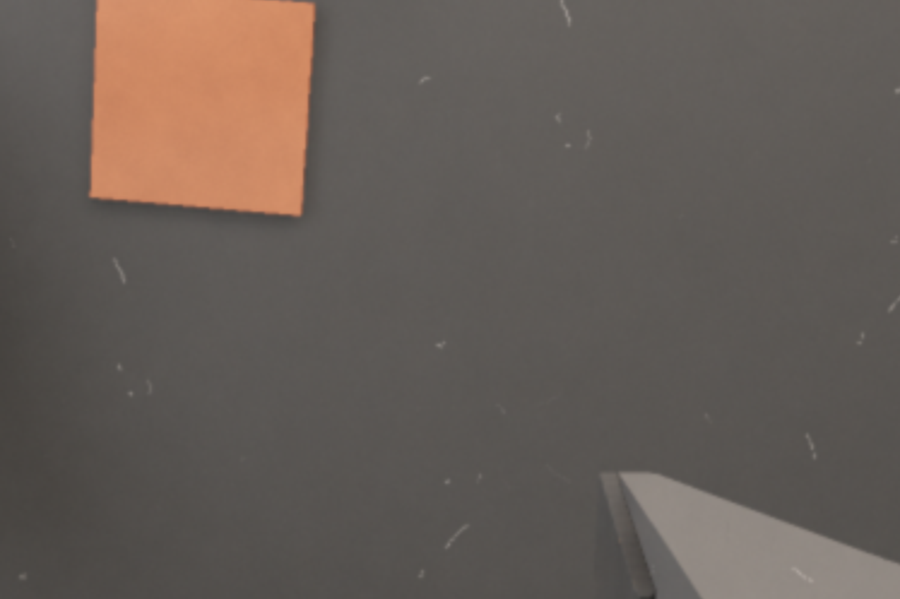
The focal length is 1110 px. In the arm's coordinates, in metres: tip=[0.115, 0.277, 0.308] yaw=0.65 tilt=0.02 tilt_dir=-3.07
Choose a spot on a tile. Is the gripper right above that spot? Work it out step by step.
Tile: at (200, 99)
Going straight down, the gripper lands at: (370, 129)
Error right in the image ~ -0.059 m
Error up in the image ~ 0.010 m
Image right, in the arm's axes = (cos(yaw), sin(yaw)) = (cos(0.65), sin(0.65)) = (0.796, 0.605)
Image up, in the arm's axes = (-sin(yaw), cos(yaw)) = (-0.605, 0.796)
Move = error right * image right + error up * image up = -0.059 * (0.796, 0.605) + 0.010 * (-0.605, 0.796) = (-0.053, -0.028) m
New position = tip + move = (0.115, 0.277) + (-0.053, -0.028) = (0.062, 0.249) m
Distance to move = sqrt((-0.053)**2 + (-0.028)**2) = 0.060 m
Lined up (within 0.02 m)? 0.060 >= 0.02, so no
